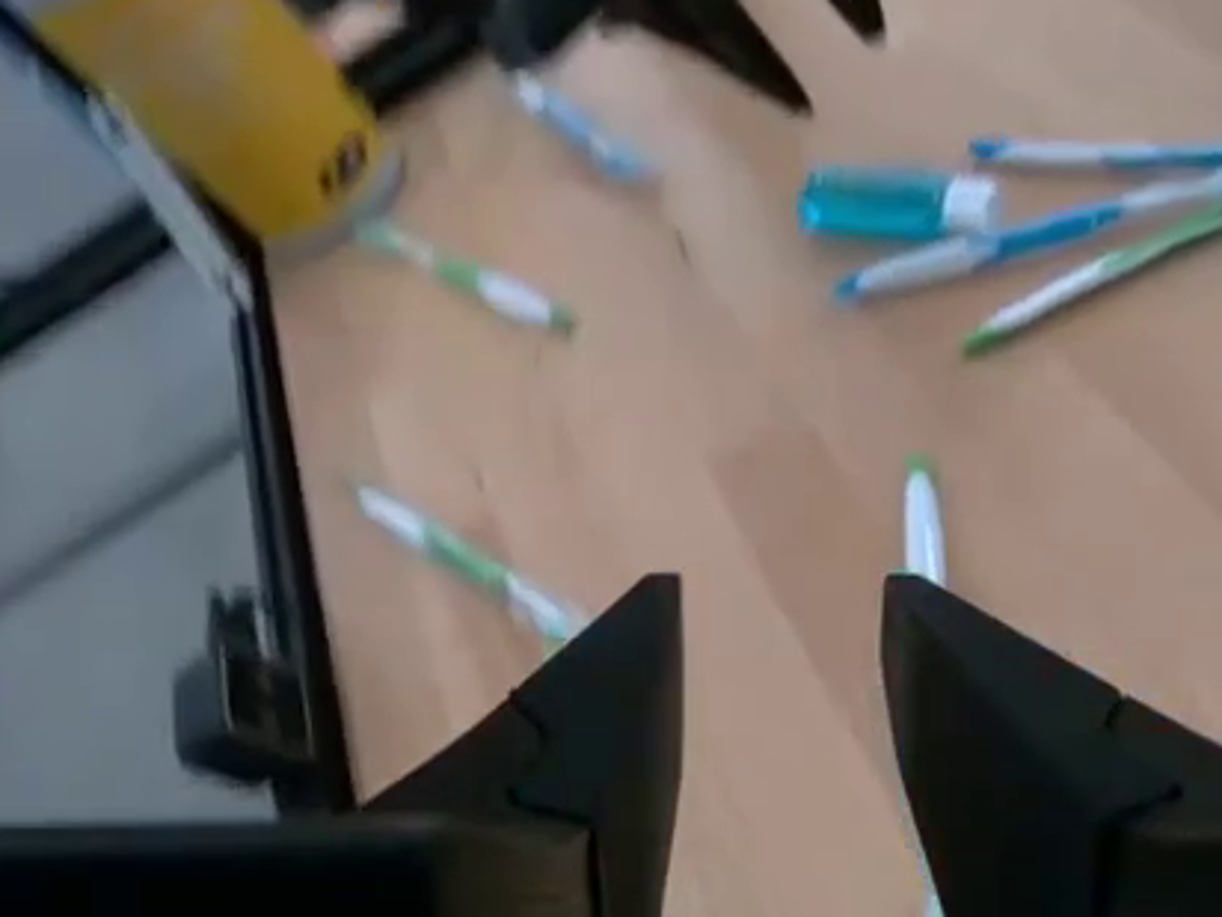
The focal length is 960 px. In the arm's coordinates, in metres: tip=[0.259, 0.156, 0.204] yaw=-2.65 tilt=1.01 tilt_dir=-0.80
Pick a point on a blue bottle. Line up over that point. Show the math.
Blue bottle: at (864, 203)
Going straight down, the gripper lands at: (1046, 906)
Error right in the picture ≈ -0.023 m
Error up in the picture ≈ 0.288 m
Picture right, in the arm's axes = (cos(yaw), sin(yaw)) = (cos(-2.65), sin(-2.65)) = (-0.882, -0.472)
Picture up, in the arm's axes = (-sin(yaw), cos(yaw)) = (0.472, -0.882)
Move = error right · picture right + error up · picture up = -0.023 · (-0.882, -0.472) + 0.288 · (0.472, -0.882) = (0.156, -0.243) m
New position = tip + move = (0.259, 0.156) + (0.156, -0.243) = (0.415, -0.087) m
Length of the move = √(0.156² + (-0.243)²) = 0.289 m
Lined up before moving (within 0.02 m)? 0.289 ≥ 0.02, so no
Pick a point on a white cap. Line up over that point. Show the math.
White cap: at (968, 206)
Going straight down, the gripper lands at: (1046, 906)
Error right in the picture ≈ 0.020 m (as if seen from straight overhead; perspective puts the point's pixel left of the landing spot)
Error up in the picture ≈ 0.267 m
Picture right, in the arm's axes = (cos(yaw), sin(yaw)) = (cos(-2.65), sin(-2.65)) = (-0.882, -0.472)
Picture up, in the arm's axes = (-sin(yaw), cos(yaw)) = (0.472, -0.882)
Move = error right · picture right + error up · picture up = 0.020 · (-0.882, -0.472) + 0.267 · (0.472, -0.882) = (0.108, -0.245) m
New position = tip + move = (0.259, 0.156) + (0.108, -0.245) = (0.367, -0.089) m
Length of the move = √(0.108² + (-0.245)²) = 0.268 m
Lined up before moving (within 0.02 m)? 0.268 ≥ 0.02, so no
